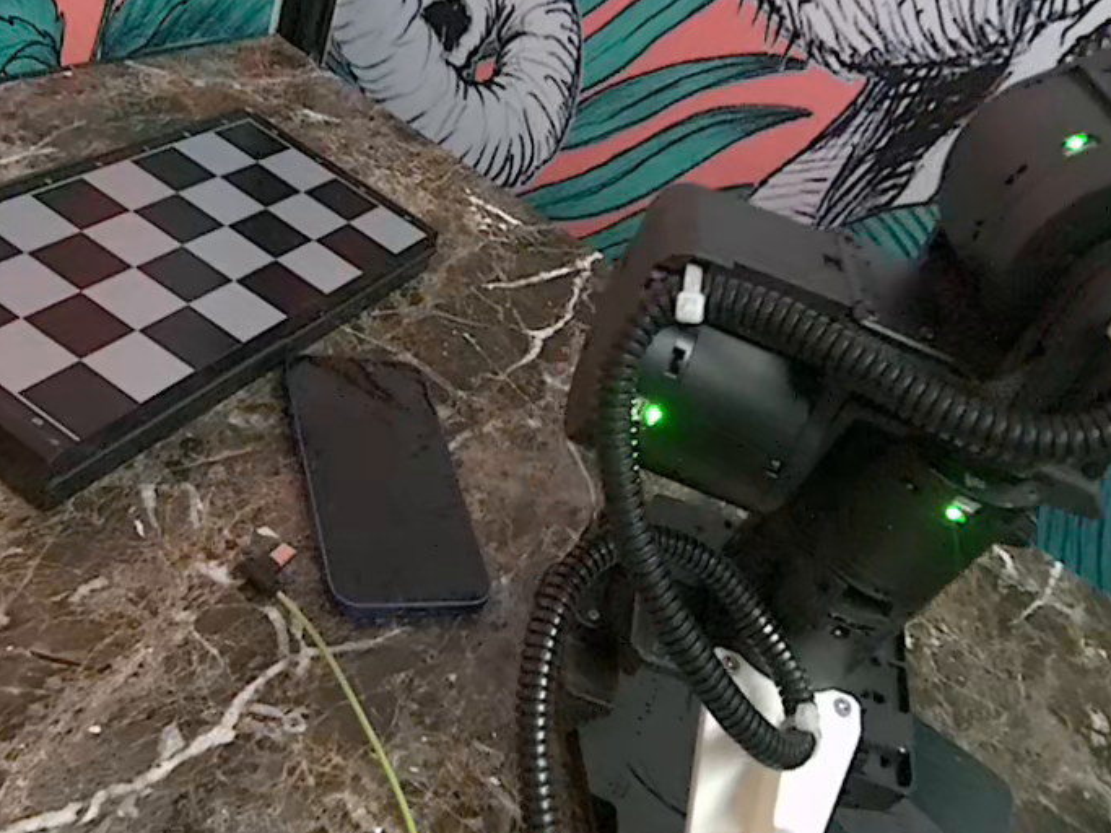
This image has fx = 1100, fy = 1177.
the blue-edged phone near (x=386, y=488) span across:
2.9 in
